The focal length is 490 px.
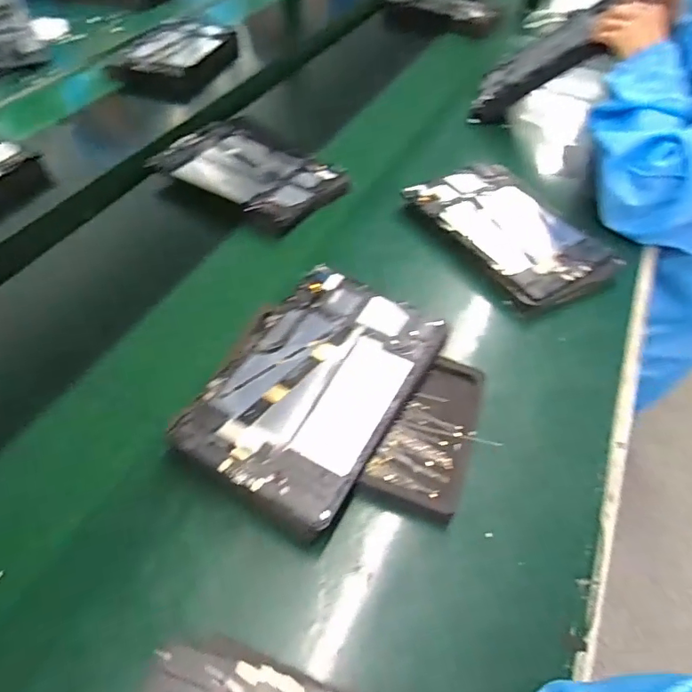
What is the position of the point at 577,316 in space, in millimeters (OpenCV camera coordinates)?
(266, -34, 567)

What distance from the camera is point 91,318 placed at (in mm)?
729

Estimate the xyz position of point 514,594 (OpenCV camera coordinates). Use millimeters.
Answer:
(131, 193, 384)

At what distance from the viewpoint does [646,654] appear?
1.004 metres

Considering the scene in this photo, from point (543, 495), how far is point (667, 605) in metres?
0.936

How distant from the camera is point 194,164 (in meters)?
0.690

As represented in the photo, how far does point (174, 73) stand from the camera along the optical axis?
2.886 ft

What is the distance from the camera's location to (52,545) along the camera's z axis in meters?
0.402

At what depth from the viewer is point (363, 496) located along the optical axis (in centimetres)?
41.8

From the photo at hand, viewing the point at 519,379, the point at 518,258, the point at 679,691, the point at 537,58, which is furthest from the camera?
the point at 537,58

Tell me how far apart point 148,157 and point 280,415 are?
48.3 cm

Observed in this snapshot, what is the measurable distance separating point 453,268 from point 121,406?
0.408 m

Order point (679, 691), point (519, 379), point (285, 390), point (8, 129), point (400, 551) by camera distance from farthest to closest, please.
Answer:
point (8, 129)
point (519, 379)
point (285, 390)
point (400, 551)
point (679, 691)

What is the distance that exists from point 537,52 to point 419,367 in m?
0.711

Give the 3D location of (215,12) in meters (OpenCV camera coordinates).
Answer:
(-0.419, -1.072, 1.592)

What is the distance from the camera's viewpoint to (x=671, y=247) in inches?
25.91

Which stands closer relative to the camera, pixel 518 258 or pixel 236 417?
pixel 236 417

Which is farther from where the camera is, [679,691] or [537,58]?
[537,58]

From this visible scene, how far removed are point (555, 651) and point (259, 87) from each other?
91.9cm

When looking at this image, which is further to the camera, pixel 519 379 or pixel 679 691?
pixel 519 379

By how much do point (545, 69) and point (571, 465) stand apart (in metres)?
0.647

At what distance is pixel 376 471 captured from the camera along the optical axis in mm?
428

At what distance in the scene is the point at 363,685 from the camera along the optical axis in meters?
0.320
